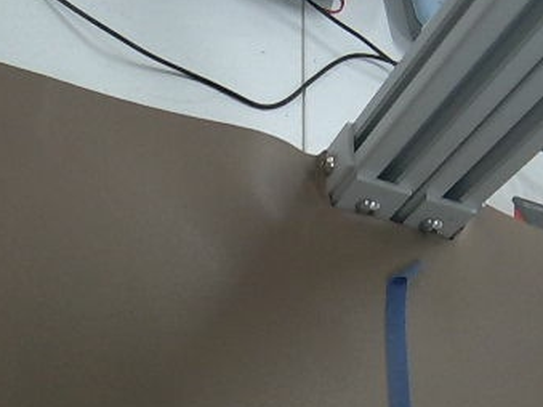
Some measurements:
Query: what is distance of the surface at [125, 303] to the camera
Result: about 26.2 cm
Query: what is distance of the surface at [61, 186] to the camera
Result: about 28.2 cm
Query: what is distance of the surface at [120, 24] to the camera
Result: about 50.7 cm
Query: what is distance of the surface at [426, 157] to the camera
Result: about 30.7 cm
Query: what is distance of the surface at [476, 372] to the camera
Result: about 31.0 cm
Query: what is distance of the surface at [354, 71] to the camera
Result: about 57.9 cm
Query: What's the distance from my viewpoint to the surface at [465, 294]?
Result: about 33.4 cm
